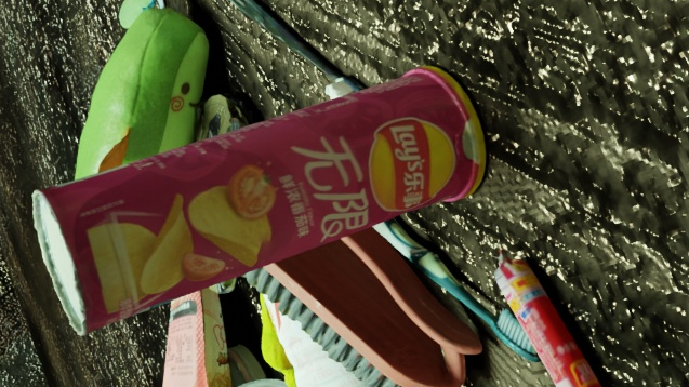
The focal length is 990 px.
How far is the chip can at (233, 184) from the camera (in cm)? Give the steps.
Opposite edges: (45, 264), (476, 110)
Actual span parallel to the image plane ≈ 22.0 cm
Span in the image = √((476 − 45)² + (264 − 110)²) = 458 px
Depth = focal length × actual span / span in the image = 990 × 22.0 / 458 = 47.6 cm
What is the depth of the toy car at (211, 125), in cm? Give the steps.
Opposite edges: (227, 99), (216, 292)
Actual span parallel to the image plane ≈ 14.9 cm
Span in the image = √((227 − 216)² + (292 − 99)²) = 193 px
Depth = focal length × actual span / span in the image = 990 × 14.9 / 193 = 76.4 cm
